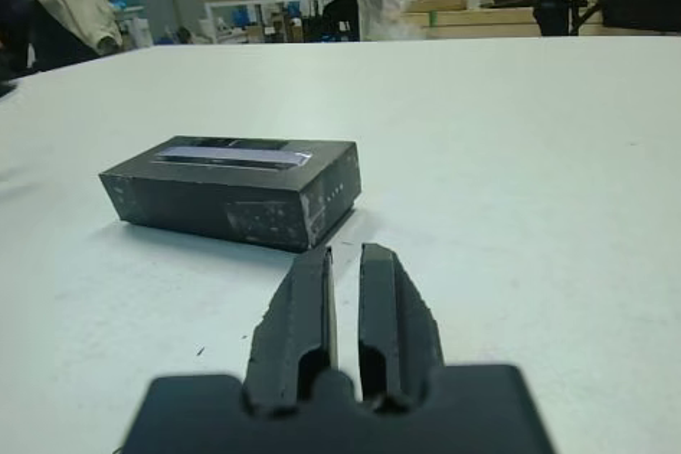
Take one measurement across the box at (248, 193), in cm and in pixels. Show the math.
Real size ≈ 12.2 cm
Opposite edges: (105, 189), (355, 197)
Size in pixels = sqrt((355 - 105)^2 + (197 - 189)^2) = 250 px
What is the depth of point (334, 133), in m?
0.309
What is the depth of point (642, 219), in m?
0.177
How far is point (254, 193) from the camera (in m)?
0.174
